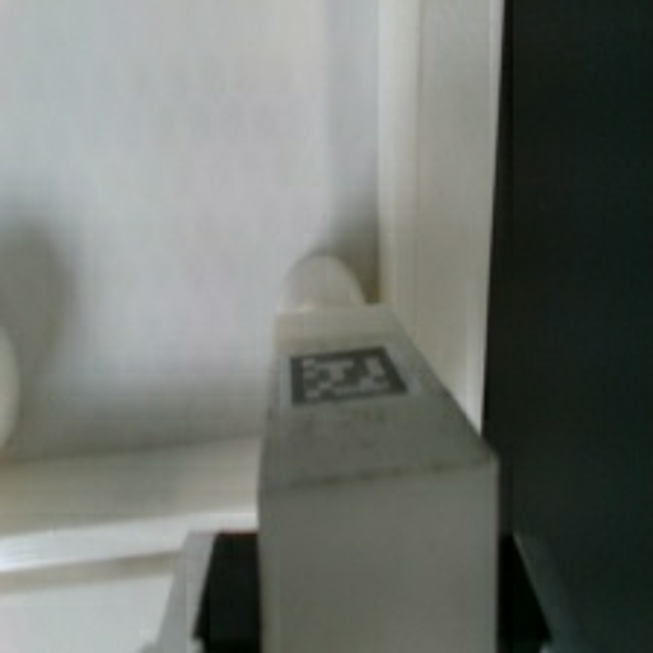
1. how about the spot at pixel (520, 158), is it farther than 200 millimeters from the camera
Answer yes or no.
no
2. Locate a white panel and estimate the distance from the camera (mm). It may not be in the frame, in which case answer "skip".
(147, 176), 140 millimeters
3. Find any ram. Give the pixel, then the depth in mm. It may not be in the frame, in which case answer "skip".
skip
